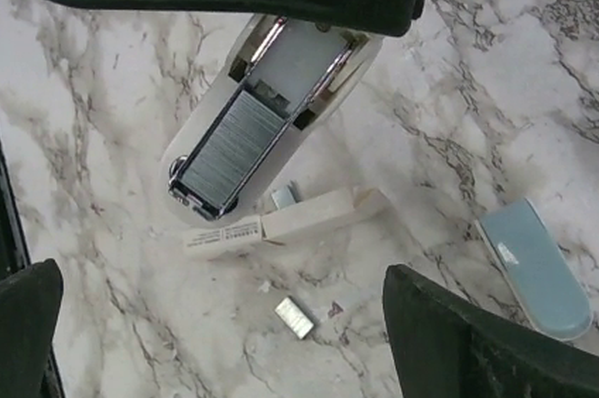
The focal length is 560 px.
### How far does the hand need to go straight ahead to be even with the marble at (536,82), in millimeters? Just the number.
150

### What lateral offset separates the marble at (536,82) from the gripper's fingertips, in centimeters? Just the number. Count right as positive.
15.9

